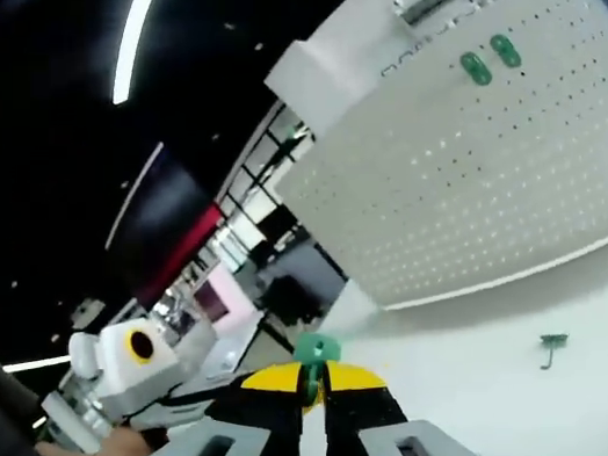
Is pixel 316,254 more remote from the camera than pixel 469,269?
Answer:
Yep
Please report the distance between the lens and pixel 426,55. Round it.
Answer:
0.22 meters
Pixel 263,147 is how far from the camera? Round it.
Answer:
4.37 meters
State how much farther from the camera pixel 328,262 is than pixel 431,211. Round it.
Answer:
2.15 meters
